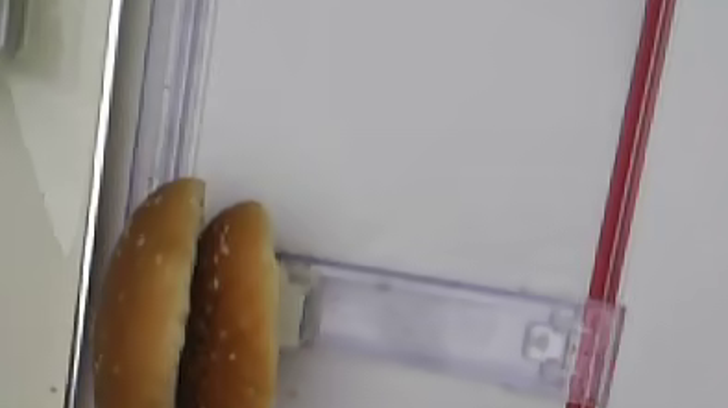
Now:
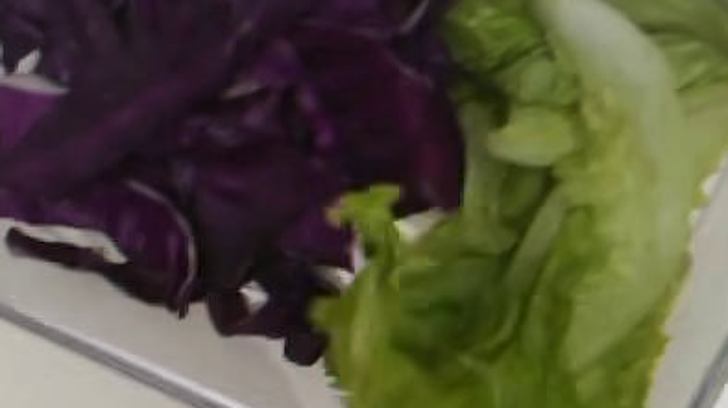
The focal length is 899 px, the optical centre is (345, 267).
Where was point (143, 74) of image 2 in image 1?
out of view
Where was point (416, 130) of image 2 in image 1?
out of view
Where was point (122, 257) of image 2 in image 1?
out of view
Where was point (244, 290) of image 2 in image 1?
out of view
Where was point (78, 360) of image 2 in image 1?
out of view
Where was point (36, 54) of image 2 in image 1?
out of view
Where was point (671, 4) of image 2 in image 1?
out of view
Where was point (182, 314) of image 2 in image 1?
out of view
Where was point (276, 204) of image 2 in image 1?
out of view
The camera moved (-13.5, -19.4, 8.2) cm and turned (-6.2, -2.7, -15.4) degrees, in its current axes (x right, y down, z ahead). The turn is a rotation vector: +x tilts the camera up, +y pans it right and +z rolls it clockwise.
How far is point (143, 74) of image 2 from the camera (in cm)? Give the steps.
In image 1: out of view, so can't triangulate
Depth by eye: about 21.2 cm
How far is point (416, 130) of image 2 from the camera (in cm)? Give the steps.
In image 1: out of view, so can't triangulate
Depth by eye: about 20.8 cm
